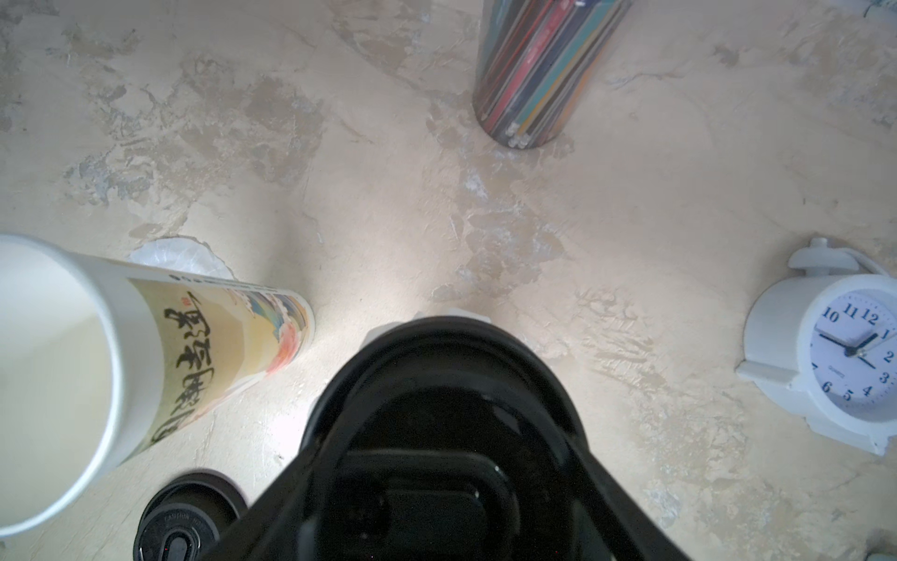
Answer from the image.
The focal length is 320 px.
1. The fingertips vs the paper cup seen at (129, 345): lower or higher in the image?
In the image, the fingertips appear lower than the paper cup seen at (129, 345).
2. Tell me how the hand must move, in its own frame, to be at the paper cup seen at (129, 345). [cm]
It's 11 centimeters left, 2 centimeters up and 2 centimeters forward in the gripper's frame.
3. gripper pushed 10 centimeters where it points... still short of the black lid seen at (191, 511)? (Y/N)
N.
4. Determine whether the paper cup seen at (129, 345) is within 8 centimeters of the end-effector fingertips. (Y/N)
N.
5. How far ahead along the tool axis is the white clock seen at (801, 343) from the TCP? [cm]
Close to 12 centimeters.
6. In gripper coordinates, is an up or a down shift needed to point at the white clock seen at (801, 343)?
It's down.
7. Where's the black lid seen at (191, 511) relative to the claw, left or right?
left
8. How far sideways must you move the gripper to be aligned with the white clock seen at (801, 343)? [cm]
25 centimeters right, approximately.
